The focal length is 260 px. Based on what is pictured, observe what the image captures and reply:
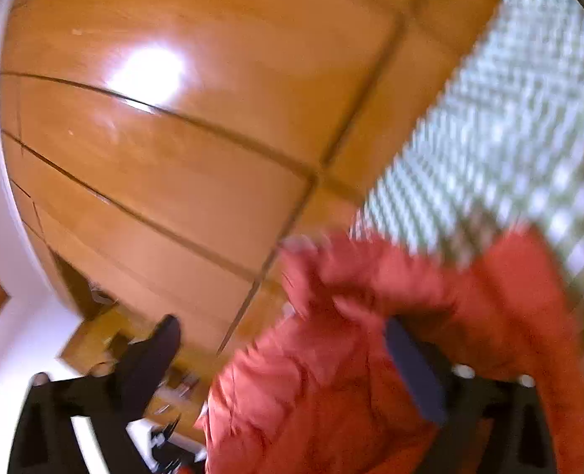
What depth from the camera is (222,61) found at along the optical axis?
373 mm

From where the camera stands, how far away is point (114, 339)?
1891 mm

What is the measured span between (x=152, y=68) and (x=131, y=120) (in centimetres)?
14.6

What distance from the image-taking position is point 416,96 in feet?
1.17

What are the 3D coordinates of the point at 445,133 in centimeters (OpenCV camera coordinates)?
(20.1, -13.5, 27.1)

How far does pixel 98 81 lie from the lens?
0.40 m

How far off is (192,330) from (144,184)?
0.73 m

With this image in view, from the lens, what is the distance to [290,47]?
34.1cm

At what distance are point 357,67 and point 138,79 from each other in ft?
1.45

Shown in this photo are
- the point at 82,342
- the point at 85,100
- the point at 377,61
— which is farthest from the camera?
the point at 82,342

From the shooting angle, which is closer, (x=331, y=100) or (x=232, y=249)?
(x=331, y=100)

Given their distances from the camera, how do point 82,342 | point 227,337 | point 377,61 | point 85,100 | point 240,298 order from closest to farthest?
1. point 377,61
2. point 85,100
3. point 240,298
4. point 227,337
5. point 82,342

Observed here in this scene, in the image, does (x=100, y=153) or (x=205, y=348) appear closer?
(x=100, y=153)

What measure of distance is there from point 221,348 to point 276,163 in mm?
969

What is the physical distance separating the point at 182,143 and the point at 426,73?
501mm

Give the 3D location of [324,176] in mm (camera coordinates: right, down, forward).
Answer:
(65, -119, 496)

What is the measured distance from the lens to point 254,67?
1.224 feet

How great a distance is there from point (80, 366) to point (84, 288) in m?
0.82

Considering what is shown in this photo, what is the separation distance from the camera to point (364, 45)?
32.0cm

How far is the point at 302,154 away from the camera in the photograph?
0.47 meters

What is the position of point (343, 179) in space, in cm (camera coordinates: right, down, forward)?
(10.1, -11.3, 49.2)

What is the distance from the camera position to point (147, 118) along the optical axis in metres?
0.47

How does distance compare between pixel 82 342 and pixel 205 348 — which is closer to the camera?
pixel 205 348
